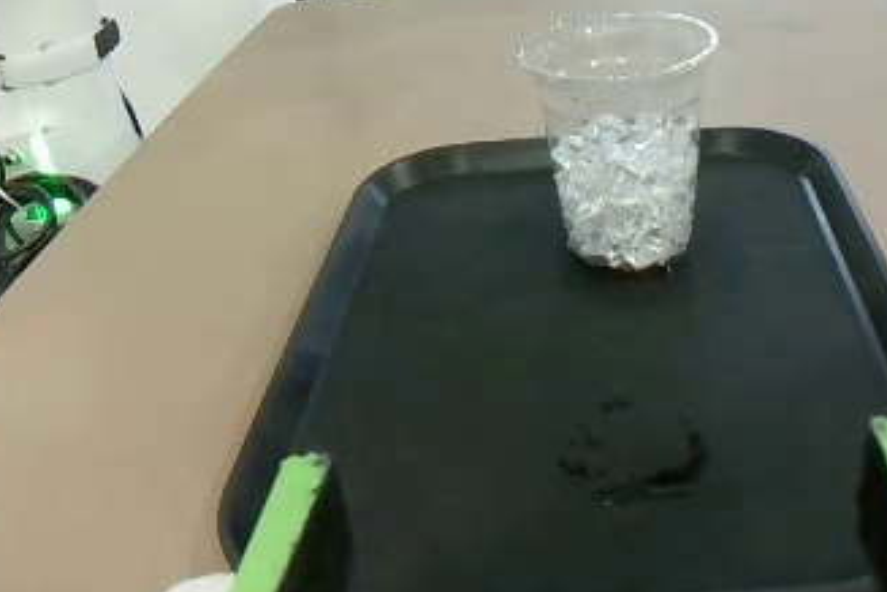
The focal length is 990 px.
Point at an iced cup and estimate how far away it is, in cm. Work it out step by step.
Position in the image: (630, 131)
Edge pixels: (618, 14), (618, 267)
Size in pixels = 267 − 14 = 253 px
Physical size ≈ 11.5 cm
Depth = focal length × physical size ÷ size in pixels = 990 × 11.5 ÷ 253 = 45.0 cm
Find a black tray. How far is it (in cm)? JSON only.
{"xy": [565, 444], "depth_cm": 34.5}
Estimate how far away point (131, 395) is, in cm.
40.0
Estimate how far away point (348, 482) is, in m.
0.337
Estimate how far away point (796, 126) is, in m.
0.573
